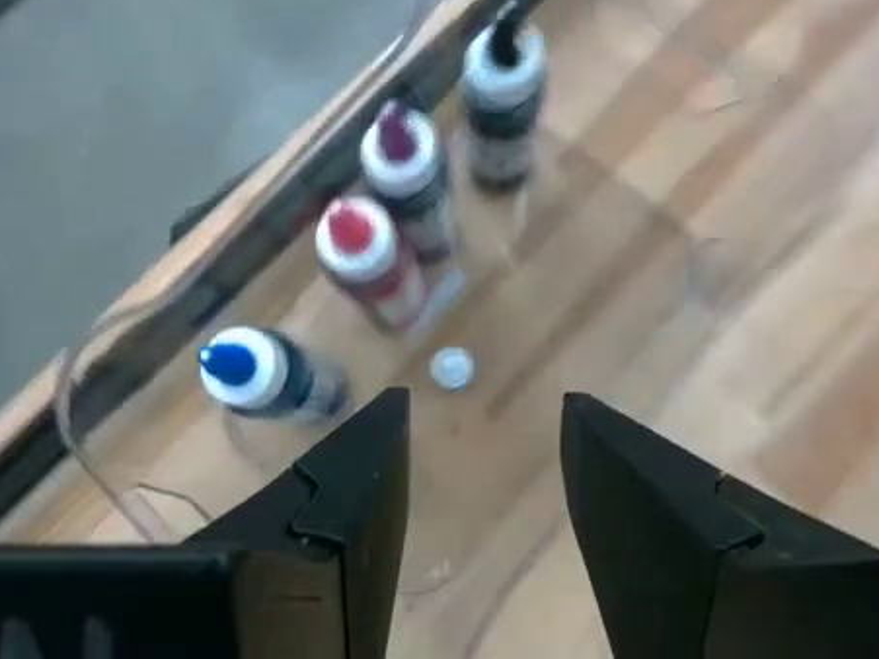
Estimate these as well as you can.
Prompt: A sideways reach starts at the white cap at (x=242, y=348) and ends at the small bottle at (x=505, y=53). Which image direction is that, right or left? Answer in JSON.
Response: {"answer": "right"}

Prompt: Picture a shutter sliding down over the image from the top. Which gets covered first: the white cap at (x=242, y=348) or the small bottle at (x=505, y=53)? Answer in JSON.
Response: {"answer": "the small bottle"}

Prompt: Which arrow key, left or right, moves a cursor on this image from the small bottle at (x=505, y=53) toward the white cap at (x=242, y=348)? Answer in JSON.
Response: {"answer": "left"}

